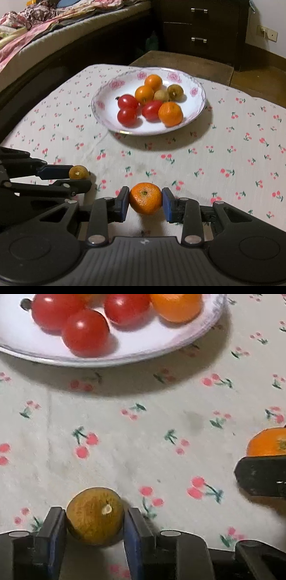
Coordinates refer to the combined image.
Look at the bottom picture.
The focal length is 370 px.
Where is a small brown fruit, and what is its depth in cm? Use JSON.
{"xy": [95, 516], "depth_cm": 14.6}
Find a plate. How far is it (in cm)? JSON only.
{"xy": [214, 298], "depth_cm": 22.0}
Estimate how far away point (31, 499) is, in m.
0.180
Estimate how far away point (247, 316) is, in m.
0.258
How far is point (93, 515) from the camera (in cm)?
14.6
